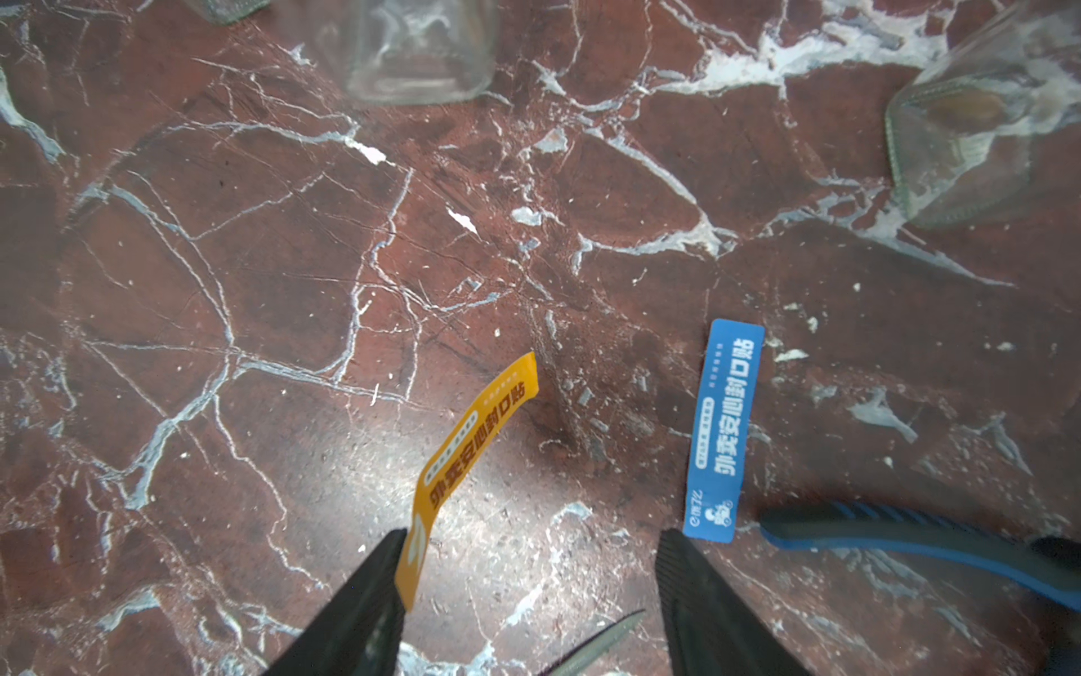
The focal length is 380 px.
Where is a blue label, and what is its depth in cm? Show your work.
Location: (733, 353)
Opposite edges: (694, 427), (746, 434)
Apparent size = sqrt((746 - 694)**2 + (434 - 427)**2) = 52 px
Actual size ~ 2.0 cm
Distance from the camera = focal length * actual size / apparent size = 380 * 2.0 / 52 = 14.6 cm
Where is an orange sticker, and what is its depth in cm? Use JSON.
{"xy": [516, 386], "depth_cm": 15.9}
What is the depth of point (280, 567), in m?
0.17
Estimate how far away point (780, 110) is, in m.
0.15
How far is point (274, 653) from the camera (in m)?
0.16
